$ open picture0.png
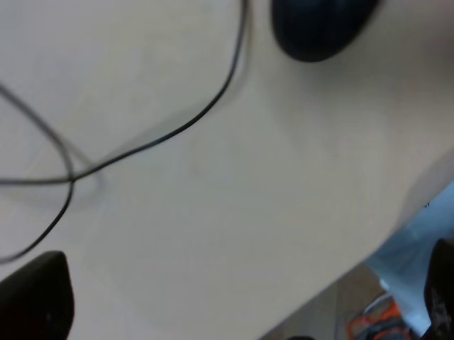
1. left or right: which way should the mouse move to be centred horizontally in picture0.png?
left
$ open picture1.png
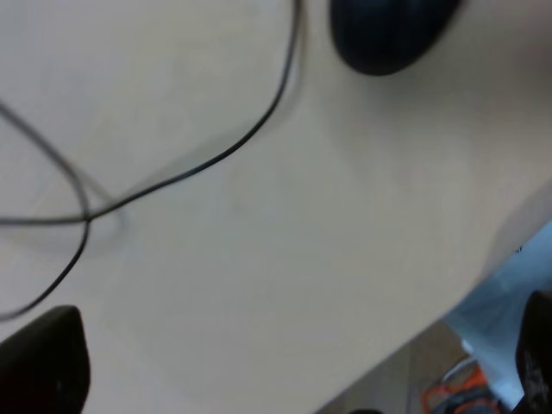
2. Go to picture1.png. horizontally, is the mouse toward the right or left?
right
